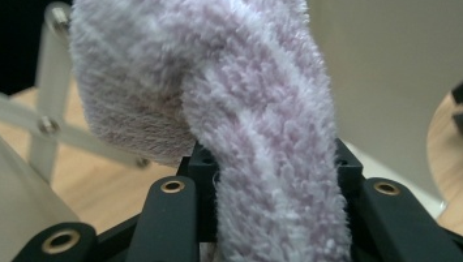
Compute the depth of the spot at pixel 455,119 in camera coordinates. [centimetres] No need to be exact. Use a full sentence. The spot at pixel 455,119 lies at roughly 19 centimetres from the camera.
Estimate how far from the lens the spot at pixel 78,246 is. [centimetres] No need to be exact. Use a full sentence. The range from the camera to the spot at pixel 78,246 is 6 centimetres.
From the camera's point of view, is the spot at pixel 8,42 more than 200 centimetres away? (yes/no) No.
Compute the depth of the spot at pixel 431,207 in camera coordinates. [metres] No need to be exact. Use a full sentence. The spot at pixel 431,207 is at a depth of 0.18 metres.
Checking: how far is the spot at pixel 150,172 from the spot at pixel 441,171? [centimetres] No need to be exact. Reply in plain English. Straight-line distance, the spot at pixel 150,172 to the spot at pixel 441,171: 23 centimetres.
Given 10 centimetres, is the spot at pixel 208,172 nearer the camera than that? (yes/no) Yes.
